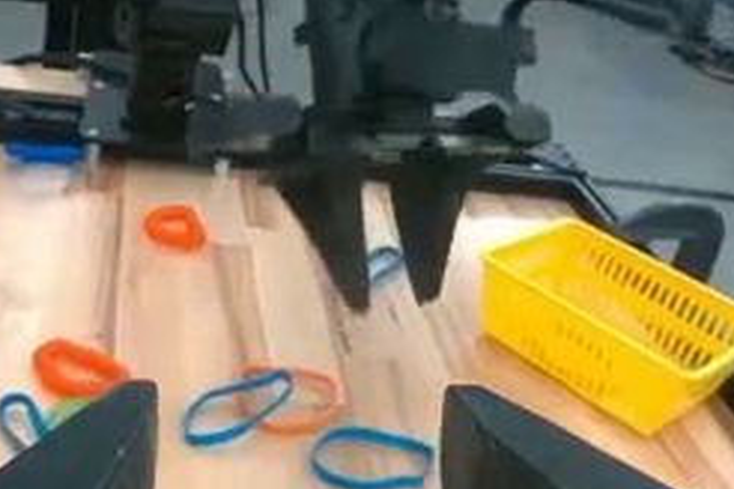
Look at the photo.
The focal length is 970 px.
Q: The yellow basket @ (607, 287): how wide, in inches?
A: The yellow basket @ (607, 287): about 5.9 inches.
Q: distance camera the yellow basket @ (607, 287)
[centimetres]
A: Its depth is about 66.6 centimetres.
